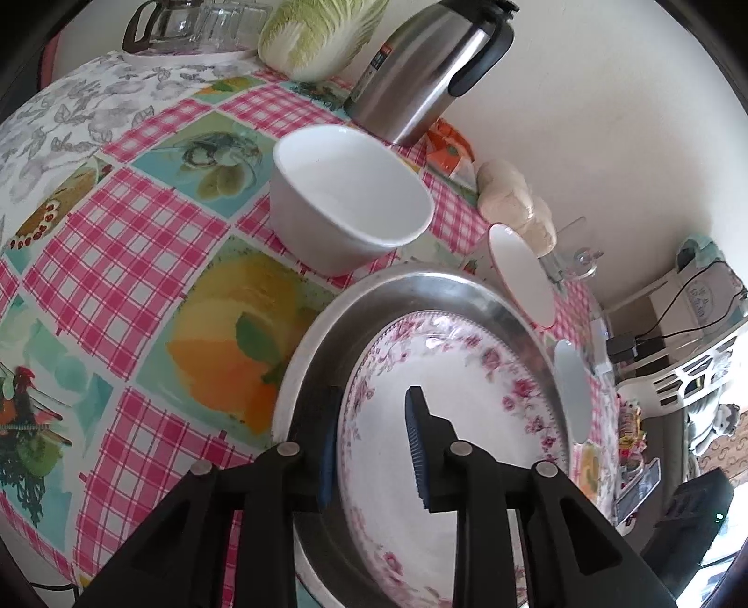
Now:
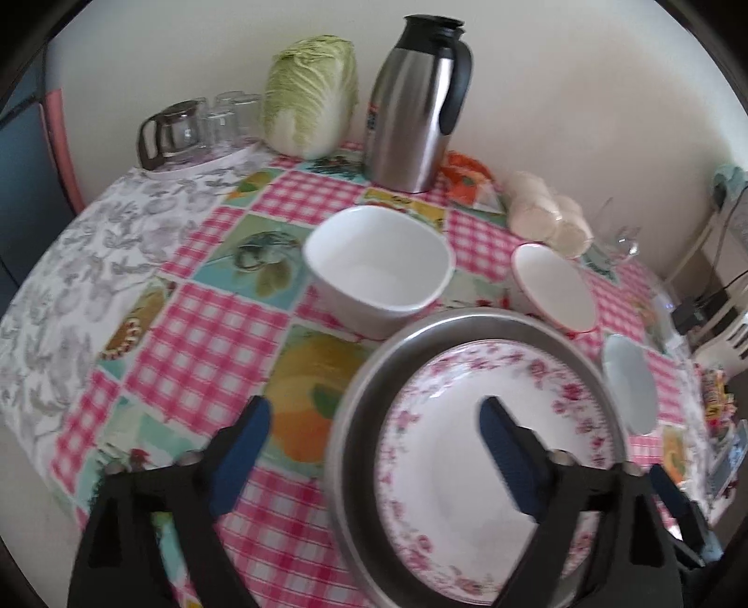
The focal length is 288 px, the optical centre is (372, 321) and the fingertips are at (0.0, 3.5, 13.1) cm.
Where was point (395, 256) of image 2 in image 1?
[373, 189]
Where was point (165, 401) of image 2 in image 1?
[62, 306]
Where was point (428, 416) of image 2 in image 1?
[379, 393]
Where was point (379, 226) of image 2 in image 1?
[364, 152]
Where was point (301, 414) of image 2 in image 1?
[219, 346]
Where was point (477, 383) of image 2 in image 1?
[426, 365]
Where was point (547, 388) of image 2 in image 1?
[497, 381]
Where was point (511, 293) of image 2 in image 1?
[478, 266]
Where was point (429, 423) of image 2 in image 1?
[380, 401]
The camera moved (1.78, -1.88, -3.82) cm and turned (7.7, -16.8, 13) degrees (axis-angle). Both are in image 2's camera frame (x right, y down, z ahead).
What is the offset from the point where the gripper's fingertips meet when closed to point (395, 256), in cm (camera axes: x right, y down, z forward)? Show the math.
Same point in image 1: (373, 189)
Lens distortion: too large to triangulate
Depth by eye ≈ 26.9 cm
Right of the camera = (x - centre x) · depth / focal length = (395 - 372) · 26.9 / 288 = 2.1 cm
Down from the camera = (y - centre y) · depth / focal length = (256 - 321) · 26.9 / 288 = -6.1 cm
Offset = (right, down, depth) - fingertips = (2.1, -6.1, 26.9) - (0.0, 3.5, 13.1) = (2.1, -9.6, 13.8) cm
Between the fingers? no
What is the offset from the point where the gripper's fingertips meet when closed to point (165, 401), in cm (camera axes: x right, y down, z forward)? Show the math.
Same point in image 1: (62, 306)
Lens distortion: too large to triangulate
Depth by eye ≈ 17.8 cm
Right of the camera ≈ -16.5 cm
Down from the camera ≈ 6.3 cm
Offset = (right, down, depth) - fingertips = (-16.5, 6.3, 17.8) - (0.0, 3.5, 13.1) = (-16.5, 2.8, 4.7) cm
Between the fingers? no
